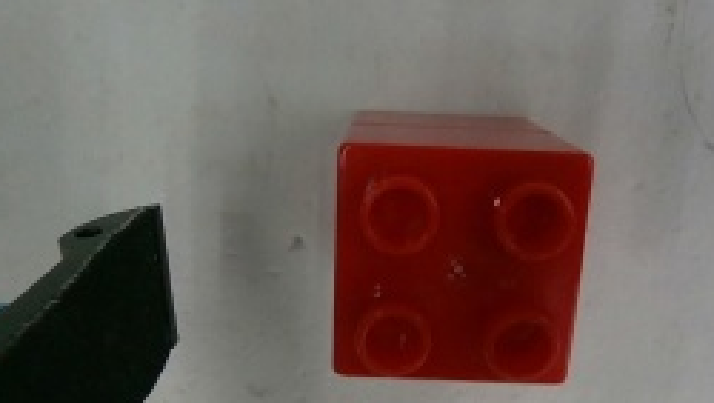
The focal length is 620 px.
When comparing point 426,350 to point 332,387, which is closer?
point 426,350

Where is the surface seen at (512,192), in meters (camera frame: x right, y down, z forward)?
(0.018, -0.001, 0.072)

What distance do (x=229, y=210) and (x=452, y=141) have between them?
2.15 inches

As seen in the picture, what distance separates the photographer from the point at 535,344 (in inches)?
3.05

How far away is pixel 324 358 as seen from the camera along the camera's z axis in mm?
125

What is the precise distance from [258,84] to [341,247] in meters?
0.048

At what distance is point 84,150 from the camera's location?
0.118m

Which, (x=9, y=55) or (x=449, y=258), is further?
(x=9, y=55)

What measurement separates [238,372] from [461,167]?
0.075 meters

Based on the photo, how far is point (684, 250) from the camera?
11.7 cm

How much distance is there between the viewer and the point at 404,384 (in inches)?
4.95

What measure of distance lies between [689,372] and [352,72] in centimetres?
9.0

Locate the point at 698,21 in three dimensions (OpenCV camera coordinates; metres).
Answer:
(0.061, -0.032, 0.108)

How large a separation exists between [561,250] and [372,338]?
2.6 cm

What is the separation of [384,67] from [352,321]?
52 millimetres

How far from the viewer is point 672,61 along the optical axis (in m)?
0.109

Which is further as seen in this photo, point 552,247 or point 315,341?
point 315,341

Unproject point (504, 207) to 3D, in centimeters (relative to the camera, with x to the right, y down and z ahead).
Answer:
(1.7, 0.1, 7.3)

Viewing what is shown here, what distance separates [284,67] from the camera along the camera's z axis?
113 millimetres

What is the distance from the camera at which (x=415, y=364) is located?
77mm

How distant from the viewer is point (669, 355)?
0.122 meters
